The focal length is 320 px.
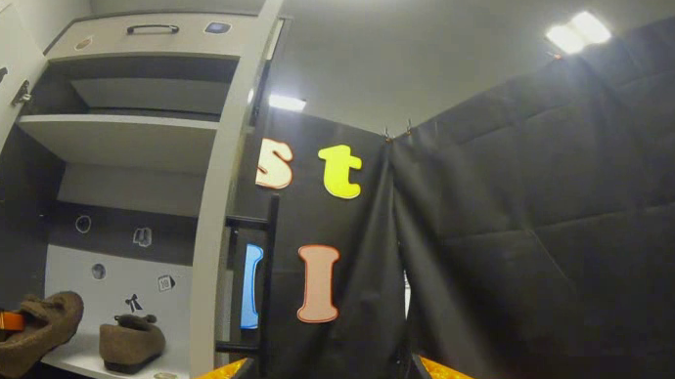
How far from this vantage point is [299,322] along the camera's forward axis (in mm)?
1099

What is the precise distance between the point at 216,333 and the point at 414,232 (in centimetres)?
115.0

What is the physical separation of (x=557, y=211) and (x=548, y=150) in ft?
0.70

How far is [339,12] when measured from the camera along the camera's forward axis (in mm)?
1542

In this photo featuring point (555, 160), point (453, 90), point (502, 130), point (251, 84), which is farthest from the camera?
point (453, 90)

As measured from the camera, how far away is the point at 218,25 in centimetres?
51.6

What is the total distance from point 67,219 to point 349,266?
1050 millimetres

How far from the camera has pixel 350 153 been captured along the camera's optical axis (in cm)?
147.2

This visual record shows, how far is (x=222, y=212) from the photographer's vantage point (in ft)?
0.58

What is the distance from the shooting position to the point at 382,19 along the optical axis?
155.8 cm

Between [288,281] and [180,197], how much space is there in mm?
627

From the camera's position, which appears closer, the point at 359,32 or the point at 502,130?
the point at 502,130

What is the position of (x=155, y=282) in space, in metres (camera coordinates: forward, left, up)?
(0.595, 0.413, -0.226)

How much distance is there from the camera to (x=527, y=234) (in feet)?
2.54

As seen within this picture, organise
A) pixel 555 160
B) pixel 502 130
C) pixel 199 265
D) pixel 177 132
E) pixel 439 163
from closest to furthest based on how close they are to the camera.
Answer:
pixel 199 265
pixel 177 132
pixel 555 160
pixel 502 130
pixel 439 163

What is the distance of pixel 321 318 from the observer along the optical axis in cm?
114.0

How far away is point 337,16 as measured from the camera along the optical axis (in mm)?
1541

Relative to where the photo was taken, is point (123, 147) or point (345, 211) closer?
point (123, 147)

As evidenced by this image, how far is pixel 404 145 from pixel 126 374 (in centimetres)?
145.8

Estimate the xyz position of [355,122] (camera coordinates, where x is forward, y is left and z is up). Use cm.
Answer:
(156.7, -9.2, 39.0)

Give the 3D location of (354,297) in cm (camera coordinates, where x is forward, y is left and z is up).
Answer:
(121.9, -7.2, -50.3)

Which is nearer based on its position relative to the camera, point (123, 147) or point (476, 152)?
point (123, 147)

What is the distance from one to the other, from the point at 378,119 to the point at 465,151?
1.881 feet
